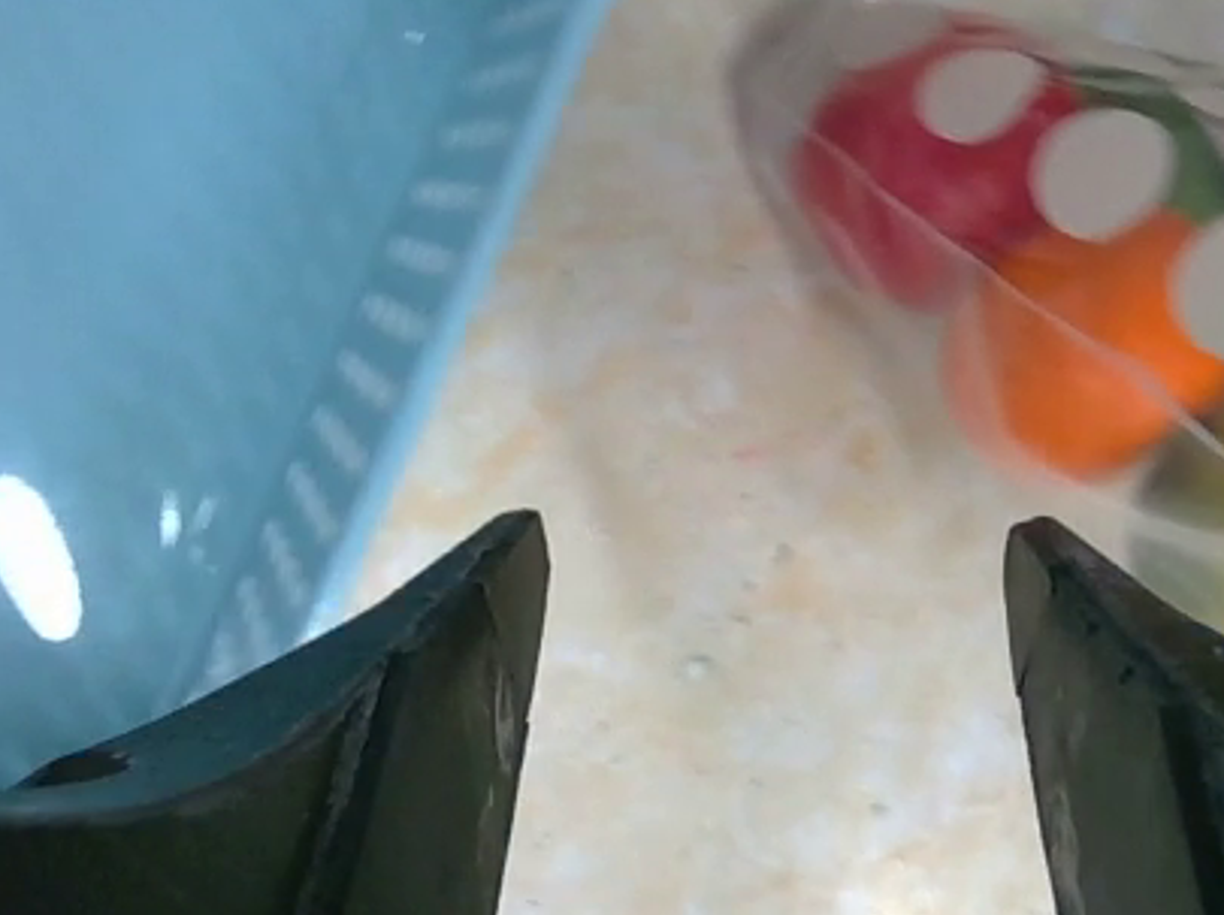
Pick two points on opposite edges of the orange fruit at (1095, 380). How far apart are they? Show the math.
True size: about 5.2 cm
Edge pixels: (1044, 233), (1124, 464)
Apparent size = sqrt((1124 - 1044)^2 + (464 - 233)^2) = 244 px
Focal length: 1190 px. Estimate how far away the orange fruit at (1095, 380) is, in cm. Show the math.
Distance from the camera = focal length * true size / apparent size = 1190 * 5.2 / 244 = 25.4 cm
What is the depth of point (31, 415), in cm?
27.3
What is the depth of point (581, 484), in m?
0.338
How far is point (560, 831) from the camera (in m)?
0.351
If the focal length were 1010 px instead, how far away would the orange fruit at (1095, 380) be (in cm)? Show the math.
Distance from the camera = focal length * true size / apparent size = 1010 * 5.2 / 244 = 21.5 cm
